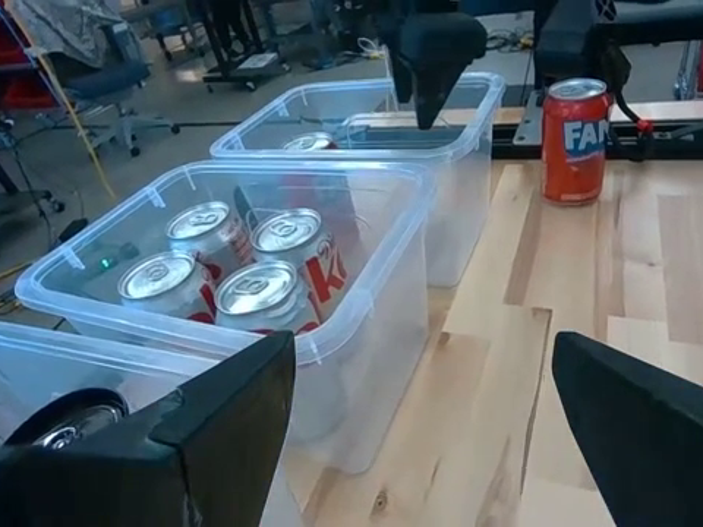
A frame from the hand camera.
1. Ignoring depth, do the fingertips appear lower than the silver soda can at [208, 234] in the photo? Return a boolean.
True.
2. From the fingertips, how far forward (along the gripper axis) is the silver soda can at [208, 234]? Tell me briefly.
About 265 millimeters.
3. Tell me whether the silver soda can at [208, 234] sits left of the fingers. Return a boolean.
true
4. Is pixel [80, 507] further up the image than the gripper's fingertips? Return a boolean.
False.
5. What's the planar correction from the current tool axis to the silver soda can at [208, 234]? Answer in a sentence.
It's 150 millimeters left and 48 millimeters down in the gripper's frame.
